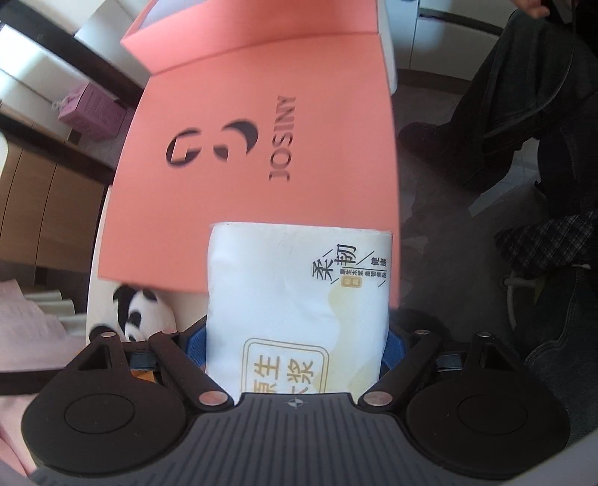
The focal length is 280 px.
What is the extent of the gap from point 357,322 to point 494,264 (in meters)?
0.661

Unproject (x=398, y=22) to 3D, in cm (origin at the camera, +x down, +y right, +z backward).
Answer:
(-52.8, 23.9, -45.4)

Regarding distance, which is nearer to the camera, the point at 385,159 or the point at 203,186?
the point at 385,159

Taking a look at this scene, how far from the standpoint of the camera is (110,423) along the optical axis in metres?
0.043

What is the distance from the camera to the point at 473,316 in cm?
56.0

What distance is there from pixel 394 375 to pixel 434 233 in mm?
630

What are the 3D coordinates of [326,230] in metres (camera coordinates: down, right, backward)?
(-0.008, 0.012, -0.108)

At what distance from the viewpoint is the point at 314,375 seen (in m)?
0.102

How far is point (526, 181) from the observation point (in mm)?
571

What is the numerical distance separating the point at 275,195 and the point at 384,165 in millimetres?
96

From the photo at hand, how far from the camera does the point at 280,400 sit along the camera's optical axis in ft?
0.197

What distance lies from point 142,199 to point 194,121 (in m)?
0.104

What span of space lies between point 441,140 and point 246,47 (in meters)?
0.485

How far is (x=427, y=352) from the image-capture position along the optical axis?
80mm

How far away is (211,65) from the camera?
0.289 metres

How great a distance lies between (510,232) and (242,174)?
0.522 metres

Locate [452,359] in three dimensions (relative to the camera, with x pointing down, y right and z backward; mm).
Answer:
(38, 54, -81)

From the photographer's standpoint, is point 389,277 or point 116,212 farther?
point 116,212

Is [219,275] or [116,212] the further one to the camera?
[116,212]

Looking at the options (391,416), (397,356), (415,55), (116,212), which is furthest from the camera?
(415,55)

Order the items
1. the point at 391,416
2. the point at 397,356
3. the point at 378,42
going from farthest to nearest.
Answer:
the point at 378,42 > the point at 397,356 > the point at 391,416

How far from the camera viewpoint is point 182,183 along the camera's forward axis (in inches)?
10.32

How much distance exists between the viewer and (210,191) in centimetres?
25.2
